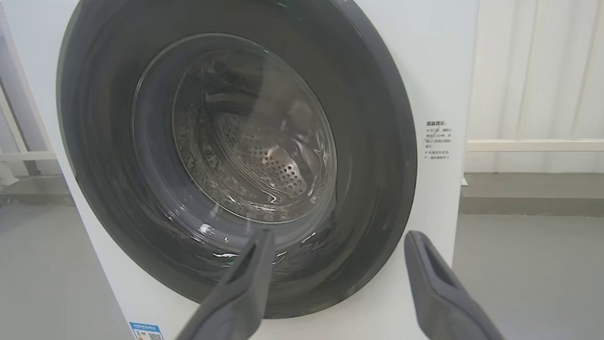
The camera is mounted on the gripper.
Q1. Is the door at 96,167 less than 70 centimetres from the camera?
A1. Yes

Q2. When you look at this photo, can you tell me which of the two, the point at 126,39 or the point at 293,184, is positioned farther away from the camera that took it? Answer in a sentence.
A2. Depth comparison of the point at 126,39 and the point at 293,184: the farther is the point at 293,184.

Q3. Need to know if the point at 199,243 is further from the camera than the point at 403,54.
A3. Yes

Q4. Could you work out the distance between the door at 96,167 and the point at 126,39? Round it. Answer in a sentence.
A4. The door at 96,167 and the point at 126,39 sit about 19 centimetres from each other.

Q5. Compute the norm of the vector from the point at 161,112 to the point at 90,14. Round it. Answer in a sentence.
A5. Taking depth into account, the point at 161,112 and the point at 90,14 are 14 centimetres apart.

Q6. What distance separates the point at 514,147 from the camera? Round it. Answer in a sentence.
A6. The distance between the lens and the point at 514,147 is 116 centimetres.

